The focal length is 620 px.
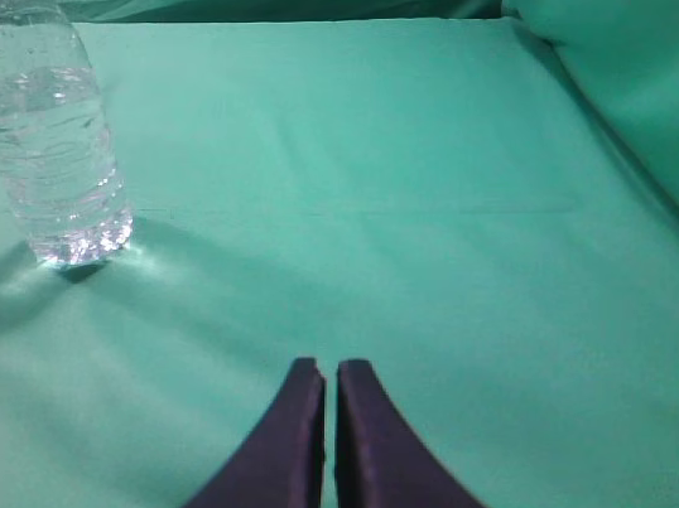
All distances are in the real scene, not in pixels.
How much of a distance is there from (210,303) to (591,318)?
19.3 cm

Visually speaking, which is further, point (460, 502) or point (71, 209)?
point (71, 209)

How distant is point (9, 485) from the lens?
25.2cm

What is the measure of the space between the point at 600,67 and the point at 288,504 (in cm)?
45.4

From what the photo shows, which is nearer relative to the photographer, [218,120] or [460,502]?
[460,502]

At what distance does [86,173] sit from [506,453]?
24.0 cm

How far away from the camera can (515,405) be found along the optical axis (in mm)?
276

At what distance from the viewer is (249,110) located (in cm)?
48.8

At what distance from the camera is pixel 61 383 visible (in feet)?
0.95

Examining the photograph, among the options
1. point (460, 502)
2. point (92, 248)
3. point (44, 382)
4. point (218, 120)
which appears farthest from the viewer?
point (218, 120)

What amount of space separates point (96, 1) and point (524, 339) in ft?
1.93

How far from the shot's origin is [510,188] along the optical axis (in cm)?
39.7

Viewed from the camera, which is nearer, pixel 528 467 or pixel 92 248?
pixel 528 467

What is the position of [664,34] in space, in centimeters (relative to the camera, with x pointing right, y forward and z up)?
(19.6, 37.3, 13.3)

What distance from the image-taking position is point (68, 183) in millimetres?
313

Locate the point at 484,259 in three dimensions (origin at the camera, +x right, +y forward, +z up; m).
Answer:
(0.080, 0.347, -0.003)

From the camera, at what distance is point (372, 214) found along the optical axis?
380 mm

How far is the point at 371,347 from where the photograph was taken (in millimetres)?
302

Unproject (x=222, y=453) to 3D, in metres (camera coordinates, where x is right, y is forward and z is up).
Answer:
(-0.048, 0.261, -0.082)

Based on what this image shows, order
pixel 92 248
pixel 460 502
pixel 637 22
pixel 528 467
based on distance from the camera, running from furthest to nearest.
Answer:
pixel 637 22 → pixel 92 248 → pixel 528 467 → pixel 460 502

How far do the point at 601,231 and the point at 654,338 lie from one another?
80 mm

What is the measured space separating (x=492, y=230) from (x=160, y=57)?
37.2 cm

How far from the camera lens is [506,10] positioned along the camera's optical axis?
2.036 feet
